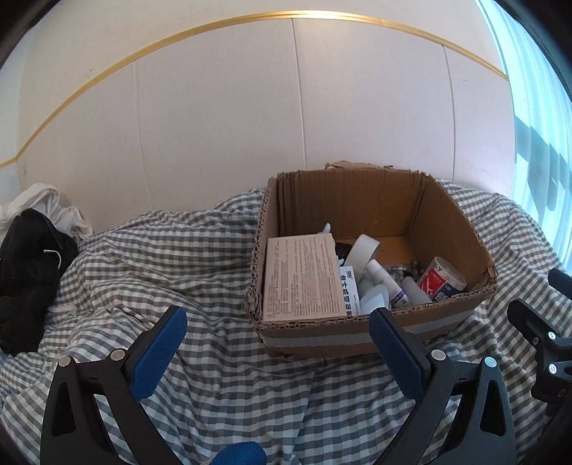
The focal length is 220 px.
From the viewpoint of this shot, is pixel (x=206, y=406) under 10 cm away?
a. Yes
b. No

b

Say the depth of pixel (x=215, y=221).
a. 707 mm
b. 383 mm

b

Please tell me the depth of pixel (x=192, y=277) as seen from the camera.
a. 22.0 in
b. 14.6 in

b

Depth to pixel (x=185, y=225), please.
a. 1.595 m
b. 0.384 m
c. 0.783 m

b

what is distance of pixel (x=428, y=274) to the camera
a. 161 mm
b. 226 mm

b

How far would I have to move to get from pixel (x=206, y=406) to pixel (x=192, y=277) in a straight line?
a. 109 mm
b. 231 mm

b

